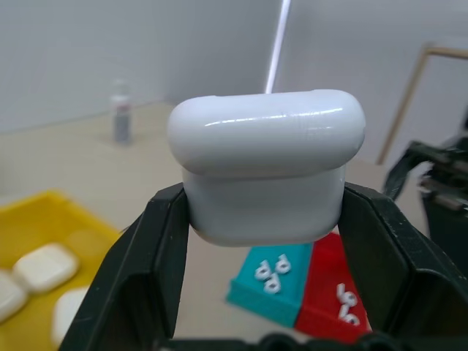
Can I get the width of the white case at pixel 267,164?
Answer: Probably around 1.8 in.
